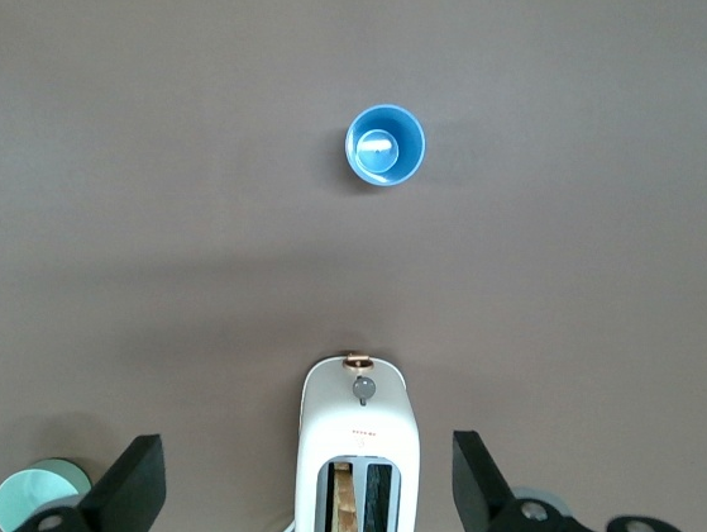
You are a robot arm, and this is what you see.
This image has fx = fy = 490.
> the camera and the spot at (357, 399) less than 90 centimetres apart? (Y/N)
Y.
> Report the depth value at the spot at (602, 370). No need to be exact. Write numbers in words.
Sixty-eight centimetres.
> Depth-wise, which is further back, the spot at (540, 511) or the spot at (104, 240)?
The spot at (104, 240).
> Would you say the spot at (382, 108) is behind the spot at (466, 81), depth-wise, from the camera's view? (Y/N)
N.
